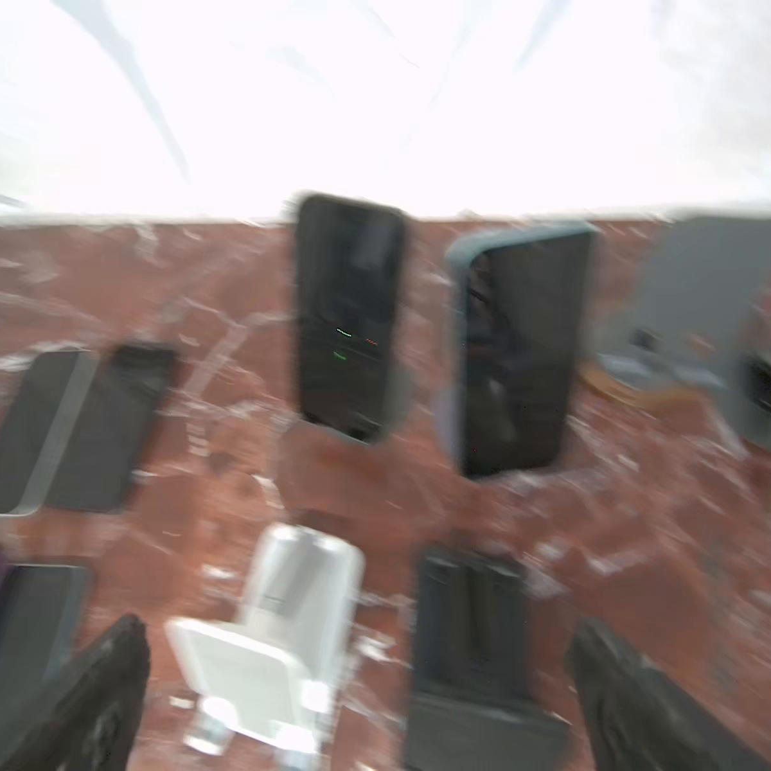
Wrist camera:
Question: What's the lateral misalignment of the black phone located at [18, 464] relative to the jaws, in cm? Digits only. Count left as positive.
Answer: 27.5

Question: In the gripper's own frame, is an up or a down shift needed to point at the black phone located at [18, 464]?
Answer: down

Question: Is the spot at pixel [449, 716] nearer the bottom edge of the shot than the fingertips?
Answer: yes

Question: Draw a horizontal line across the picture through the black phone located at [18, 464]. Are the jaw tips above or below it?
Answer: below

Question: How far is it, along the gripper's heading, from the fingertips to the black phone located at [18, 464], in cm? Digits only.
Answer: 23.9

